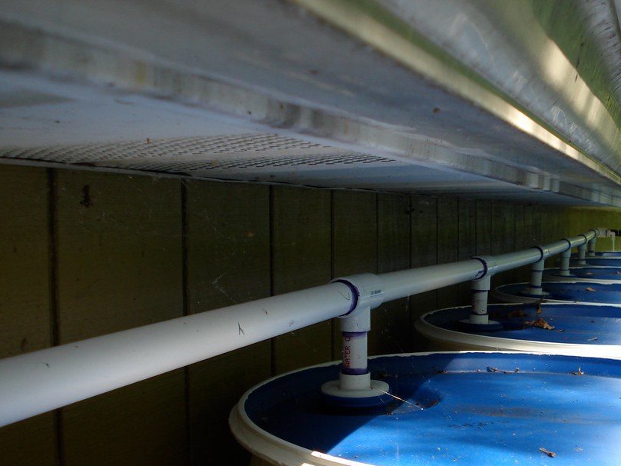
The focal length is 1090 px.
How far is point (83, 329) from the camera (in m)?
1.233
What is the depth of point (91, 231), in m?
1.235
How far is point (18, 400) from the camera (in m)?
0.960
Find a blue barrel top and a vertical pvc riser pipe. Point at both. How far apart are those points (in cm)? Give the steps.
Blue barrel top: at (595, 325), depth ≈ 201.6 cm
Vertical pvc riser pipe: at (357, 350), depth ≈ 138.6 cm
Offset across the image ≈ 42.4 cm
Depth offset = 201.6 − 138.6 = 63.0 cm
Total distance = √(offset across the image² + depth offset²) = √(42.4² + 63.0²) = 75.9 cm
